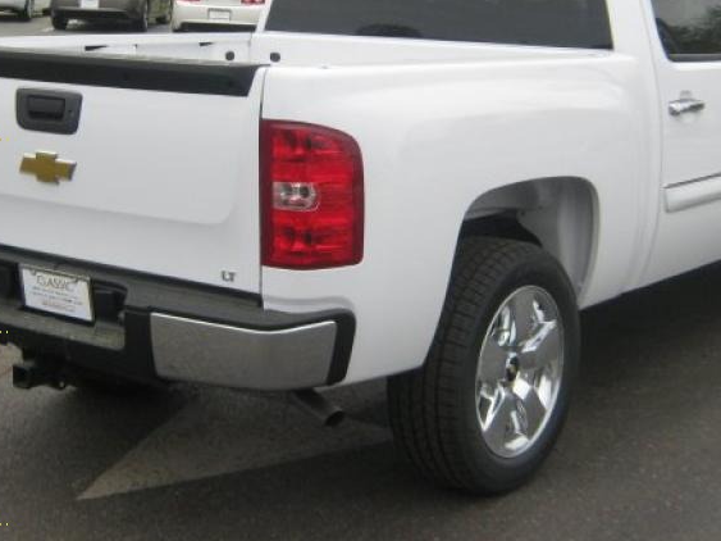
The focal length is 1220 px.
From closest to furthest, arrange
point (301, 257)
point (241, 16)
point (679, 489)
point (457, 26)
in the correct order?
point (301, 257)
point (679, 489)
point (457, 26)
point (241, 16)

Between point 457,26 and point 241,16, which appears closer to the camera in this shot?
point 457,26

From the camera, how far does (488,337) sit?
12.2 ft

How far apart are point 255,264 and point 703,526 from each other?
160cm

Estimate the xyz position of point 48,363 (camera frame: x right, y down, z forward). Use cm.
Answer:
(-99, 29, 394)

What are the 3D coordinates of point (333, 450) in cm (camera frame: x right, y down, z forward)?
(-9, 62, 430)

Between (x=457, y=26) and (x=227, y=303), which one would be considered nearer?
(x=227, y=303)

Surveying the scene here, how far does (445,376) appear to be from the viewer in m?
3.57

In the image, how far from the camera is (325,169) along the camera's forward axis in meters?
3.15

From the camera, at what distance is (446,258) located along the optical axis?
3.46 metres

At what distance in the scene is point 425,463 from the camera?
375cm

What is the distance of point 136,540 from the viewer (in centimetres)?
361

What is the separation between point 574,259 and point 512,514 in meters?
0.95

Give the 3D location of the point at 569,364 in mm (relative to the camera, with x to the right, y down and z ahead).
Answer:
(688, 309, 4039)

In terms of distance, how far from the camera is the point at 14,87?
362cm

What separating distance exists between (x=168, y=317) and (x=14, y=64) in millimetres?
969

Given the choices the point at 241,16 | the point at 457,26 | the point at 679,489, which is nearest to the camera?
the point at 679,489

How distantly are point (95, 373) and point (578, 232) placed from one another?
1724mm

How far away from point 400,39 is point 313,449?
1.64 m

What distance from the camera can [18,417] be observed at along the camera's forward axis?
15.0 feet

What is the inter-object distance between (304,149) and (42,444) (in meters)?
1.78

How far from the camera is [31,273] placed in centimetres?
368
